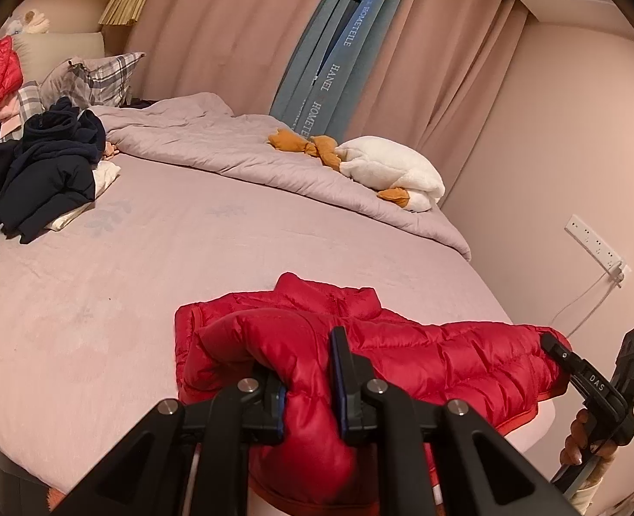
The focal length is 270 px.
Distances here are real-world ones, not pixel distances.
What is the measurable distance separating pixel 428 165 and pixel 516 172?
0.72 meters

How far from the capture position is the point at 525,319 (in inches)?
37.40

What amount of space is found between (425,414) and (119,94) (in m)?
1.44

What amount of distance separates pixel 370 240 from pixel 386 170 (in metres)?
0.35

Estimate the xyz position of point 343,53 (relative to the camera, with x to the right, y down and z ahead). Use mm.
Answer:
(145, -1122, 1136)

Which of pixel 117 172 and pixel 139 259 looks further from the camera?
pixel 117 172

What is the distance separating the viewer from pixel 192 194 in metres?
0.61

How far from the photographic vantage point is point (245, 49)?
42.34 inches

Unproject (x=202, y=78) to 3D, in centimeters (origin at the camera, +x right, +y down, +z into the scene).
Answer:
(-63.2, -101.1, 112.9)

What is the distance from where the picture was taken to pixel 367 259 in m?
0.68

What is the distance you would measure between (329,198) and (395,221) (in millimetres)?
267

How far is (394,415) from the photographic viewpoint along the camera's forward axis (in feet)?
0.21

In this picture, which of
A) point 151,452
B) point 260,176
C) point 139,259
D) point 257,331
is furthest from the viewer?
point 260,176

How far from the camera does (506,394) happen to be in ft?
0.38

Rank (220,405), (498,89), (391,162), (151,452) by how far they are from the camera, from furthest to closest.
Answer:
(498,89), (391,162), (220,405), (151,452)

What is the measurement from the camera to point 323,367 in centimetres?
9.0

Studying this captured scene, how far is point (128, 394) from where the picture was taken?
213 mm

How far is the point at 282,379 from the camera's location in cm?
8.4

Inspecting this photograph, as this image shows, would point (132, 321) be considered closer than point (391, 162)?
Yes

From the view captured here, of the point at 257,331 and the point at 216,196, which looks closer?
the point at 257,331

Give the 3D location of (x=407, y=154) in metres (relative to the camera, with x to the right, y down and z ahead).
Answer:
(0.362, -0.420, 0.970)

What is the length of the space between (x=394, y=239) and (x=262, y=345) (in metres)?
0.82

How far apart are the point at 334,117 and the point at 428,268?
3.493ft
